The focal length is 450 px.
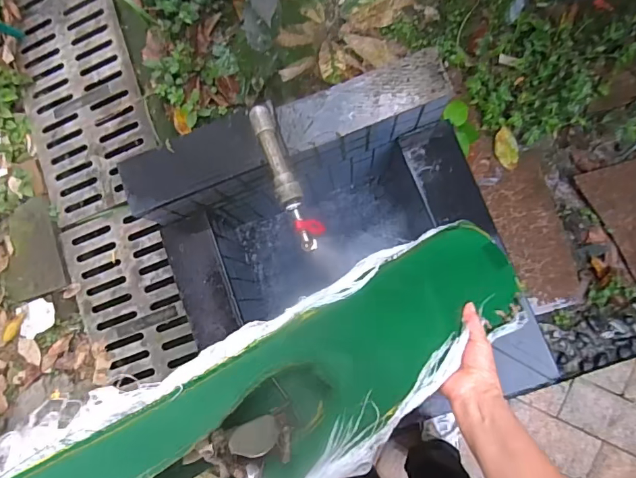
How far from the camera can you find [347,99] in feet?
2.64

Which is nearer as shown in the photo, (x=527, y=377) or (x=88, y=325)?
(x=527, y=377)

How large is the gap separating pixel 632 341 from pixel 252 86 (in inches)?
43.87

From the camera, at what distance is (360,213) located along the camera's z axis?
1181 mm

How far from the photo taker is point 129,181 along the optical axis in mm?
784

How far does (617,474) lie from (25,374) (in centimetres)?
157.0

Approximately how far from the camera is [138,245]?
127.6 centimetres

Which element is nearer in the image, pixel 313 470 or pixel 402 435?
pixel 313 470

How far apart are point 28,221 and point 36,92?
1.297ft

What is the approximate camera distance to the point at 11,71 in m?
1.36

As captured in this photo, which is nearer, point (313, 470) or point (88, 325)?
point (313, 470)

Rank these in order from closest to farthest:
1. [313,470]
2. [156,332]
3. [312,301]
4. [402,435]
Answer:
[313,470] < [312,301] < [402,435] < [156,332]

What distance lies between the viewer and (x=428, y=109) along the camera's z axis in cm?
81.4

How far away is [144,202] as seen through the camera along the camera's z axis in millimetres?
794

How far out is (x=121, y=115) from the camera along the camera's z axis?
130.2cm

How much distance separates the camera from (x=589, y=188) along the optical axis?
119.3 centimetres

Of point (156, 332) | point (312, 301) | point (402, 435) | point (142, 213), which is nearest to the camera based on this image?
point (312, 301)

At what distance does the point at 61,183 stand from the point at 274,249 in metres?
0.68

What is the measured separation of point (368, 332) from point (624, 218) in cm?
96.8

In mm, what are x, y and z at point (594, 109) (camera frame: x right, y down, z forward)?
(706, -330, 1213)

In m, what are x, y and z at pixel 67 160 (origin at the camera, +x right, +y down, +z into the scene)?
(-0.745, -0.232, 1.309)

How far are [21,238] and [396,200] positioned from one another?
108.1cm

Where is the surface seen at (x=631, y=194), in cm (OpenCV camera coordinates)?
(77.8, -11.0, 117.5)
